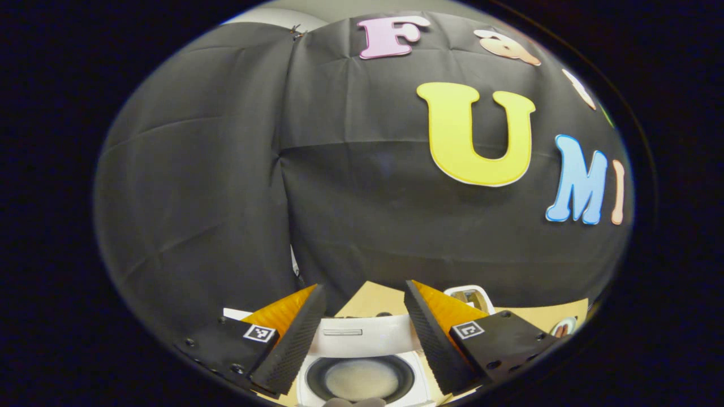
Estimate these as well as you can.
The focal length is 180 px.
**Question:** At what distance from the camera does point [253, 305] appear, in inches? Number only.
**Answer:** 21.5

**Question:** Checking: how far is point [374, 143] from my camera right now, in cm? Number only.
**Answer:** 47.7

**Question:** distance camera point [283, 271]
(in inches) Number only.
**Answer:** 27.0

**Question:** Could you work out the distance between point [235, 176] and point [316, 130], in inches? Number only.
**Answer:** 12.4

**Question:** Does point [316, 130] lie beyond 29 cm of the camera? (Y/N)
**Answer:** Y

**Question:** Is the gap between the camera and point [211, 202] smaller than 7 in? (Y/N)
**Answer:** N

